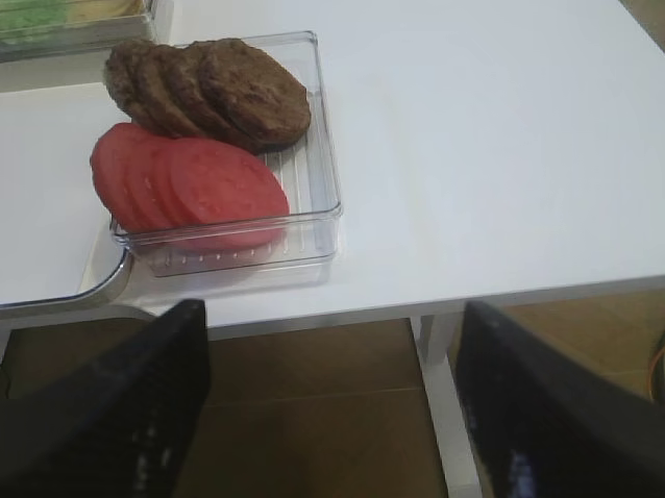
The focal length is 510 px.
Nearer to camera: pixel x=350, y=463, or pixel x=481, y=343?
Options: pixel x=481, y=343 | pixel x=350, y=463
Answer: pixel x=481, y=343
Is the distance from the camera to pixel x=103, y=103 smaller than the distance from the camera to pixel x=506, y=414?
Options: No | Yes
Answer: No
I'd like to know which is nearer the camera: pixel x=58, y=241 or pixel x=624, y=404.
Options: pixel x=58, y=241 | pixel x=624, y=404
Answer: pixel x=624, y=404
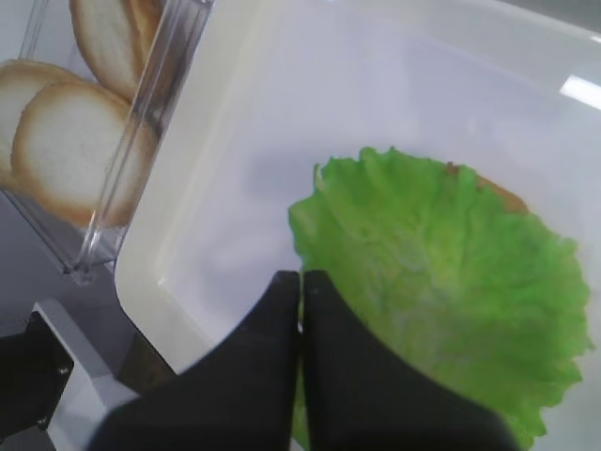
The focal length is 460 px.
Nearer to camera: pixel x=174, y=232, or pixel x=470, y=104?
Options: pixel x=470, y=104 | pixel x=174, y=232
Answer: pixel x=470, y=104
Is the distance from the camera to pixel x=202, y=66 smaller than the distance from the camera to pixel x=477, y=268?
Options: Yes | No
Answer: No
I'd like to know which is nearer the camera: pixel x=222, y=27 or pixel x=515, y=157.
Options: pixel x=515, y=157 | pixel x=222, y=27
Answer: pixel x=515, y=157
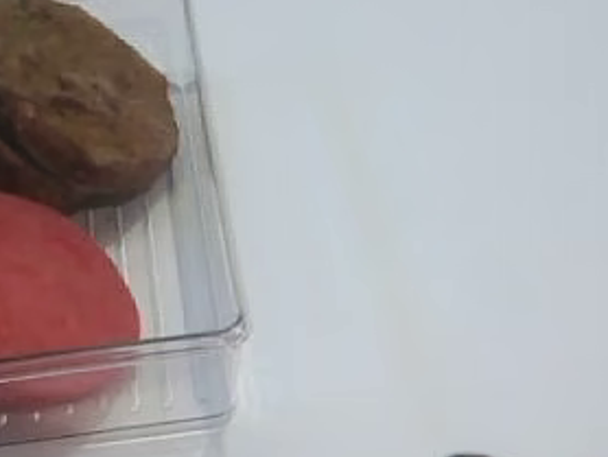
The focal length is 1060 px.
Nearer to camera: pixel x=473, y=151, or pixel x=5, y=245?
Options: pixel x=473, y=151 | pixel x=5, y=245
Answer: pixel x=5, y=245
Is the distance from the camera to pixel x=324, y=372 smaller than the distance from the camera to pixel x=401, y=36?
Options: No | Yes
Answer: Yes
